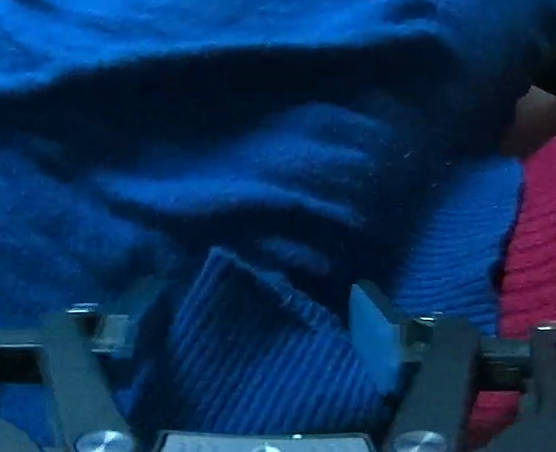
> How far off is the blue sweater near (126, 24) from whoever took this picture? In cm, please. Answer in JSON.
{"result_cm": 19.7}
> I'd like to know the distance between the blue sweater near (126, 24) and the surface at (411, 74). In cm, please. Answer in JSON.
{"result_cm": 11.3}
> what is distance of the surface at (392, 278) to the camera
In cm, please. Answer in JSON.
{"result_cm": 16.4}
> Is the surface at (63, 166) less than 26 centimeters away from where the picture was taken? Answer in JSON.
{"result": true}
> The surface at (279, 171) — depth? In cm, please. Answer in JSON.
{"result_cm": 16.7}
